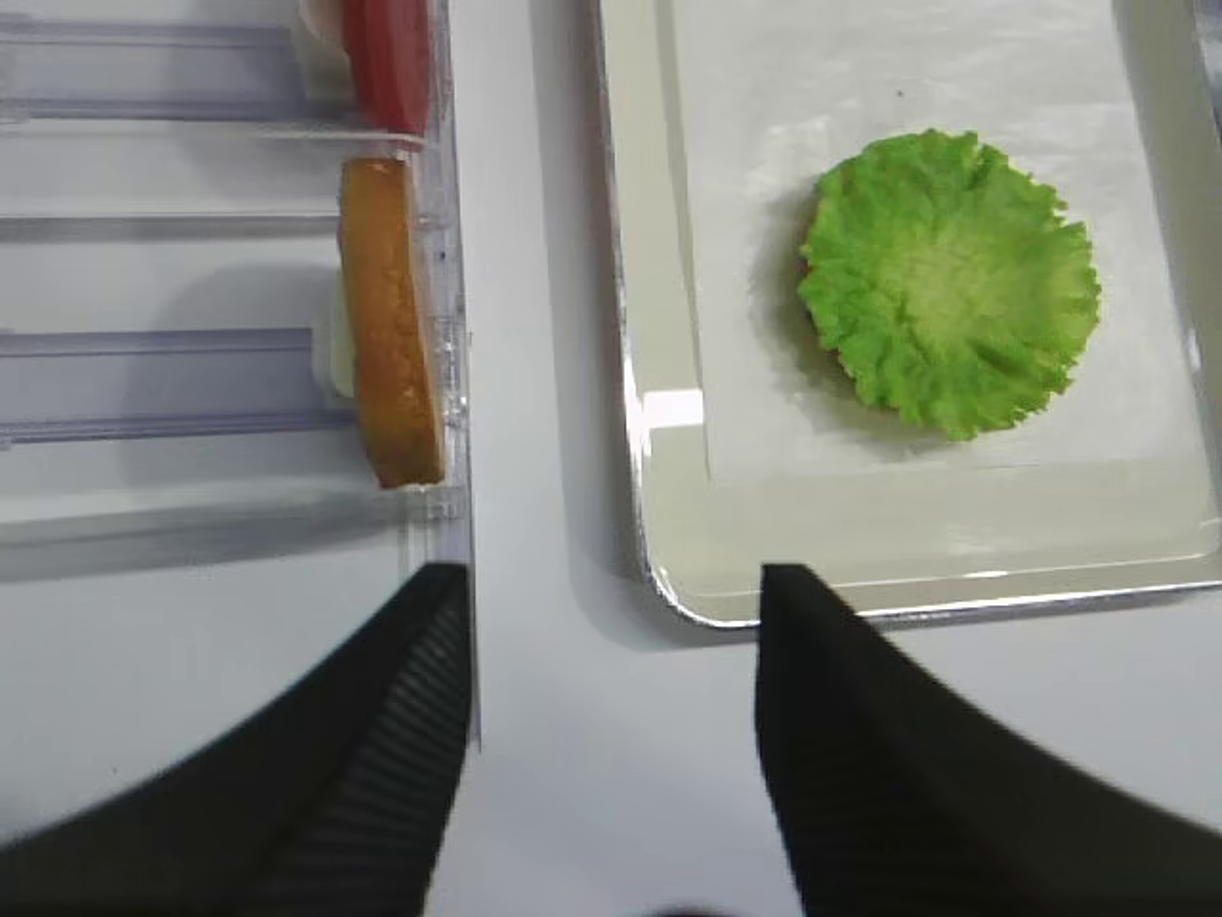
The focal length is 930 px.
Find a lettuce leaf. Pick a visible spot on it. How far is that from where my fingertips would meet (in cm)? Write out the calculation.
Where the fingertips would meet: at (621, 630), depth: about 12.1 cm
Lettuce leaf: at (951, 291), depth: about 34.6 cm
Ahead = object depth - fingertip depth = 34.6 - 12.1 = 22.5 cm
Right of the fingertips: about 12.4 cm
Down from the fingertips: about -7.3 cm
Distance = sqrt(ahead^2 + right^2 + down^2) = sqrt(22.5^2 + 12.4^2 + (-7.3)^2) = 26.7 cm
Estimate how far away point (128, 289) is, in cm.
31.9
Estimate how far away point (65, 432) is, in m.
0.307
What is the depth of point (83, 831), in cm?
6.1
